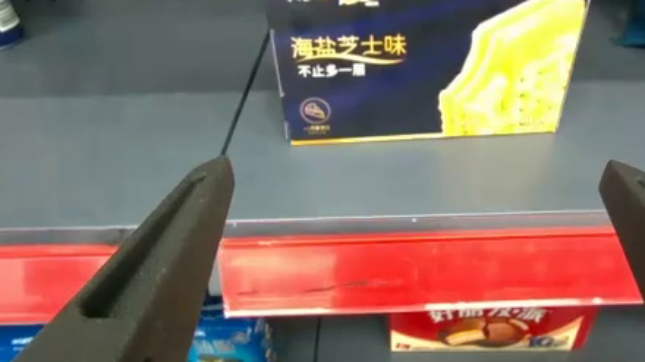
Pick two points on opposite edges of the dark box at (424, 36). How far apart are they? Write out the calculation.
True size: about 17.6 cm
Edges: (271, 42), (582, 31)
Apparent size = sqrt((582 - 271)^2 + (42 - 31)^2) = 311 px
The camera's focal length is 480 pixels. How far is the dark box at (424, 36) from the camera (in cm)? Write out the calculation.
Depth = focal length * true size / apparent size = 480 * 17.6 / 311 = 27.2 cm
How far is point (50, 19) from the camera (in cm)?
43.7
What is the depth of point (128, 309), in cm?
7.8
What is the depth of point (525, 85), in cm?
29.0
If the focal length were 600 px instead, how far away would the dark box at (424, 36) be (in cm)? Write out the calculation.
Depth = focal length * true size / apparent size = 600 * 17.6 / 311 = 34.0 cm
